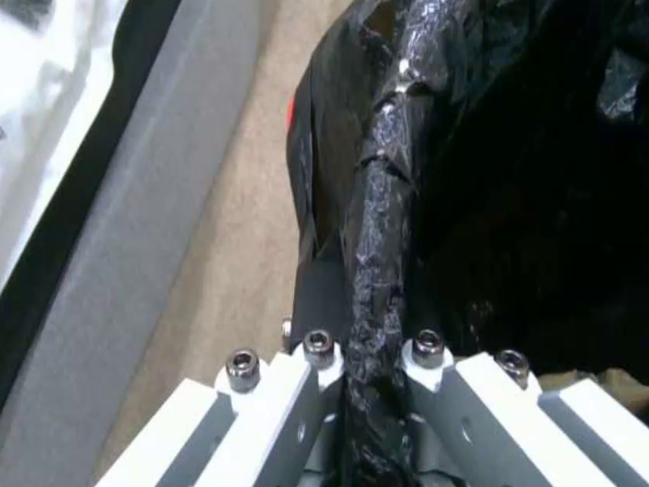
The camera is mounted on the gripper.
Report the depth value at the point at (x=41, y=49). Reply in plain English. From the lens, the point at (x=41, y=49) is about 0.270m away.
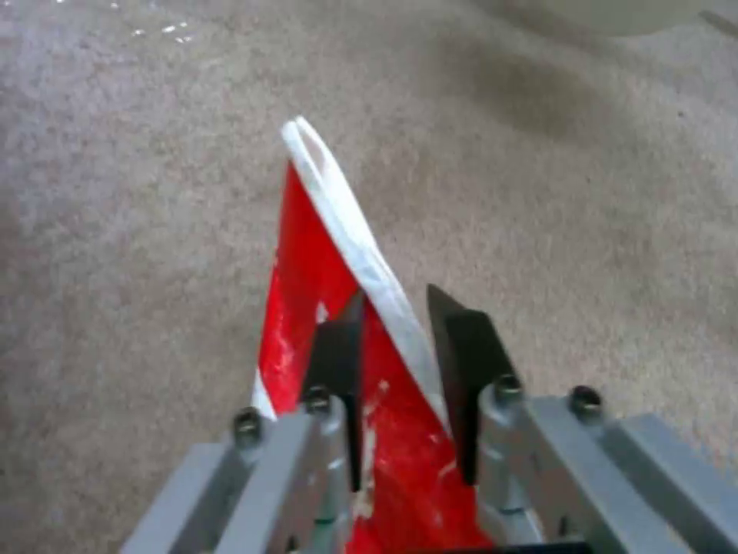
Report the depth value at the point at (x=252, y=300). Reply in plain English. From the lens, the point at (x=252, y=300) is about 0.192m away.
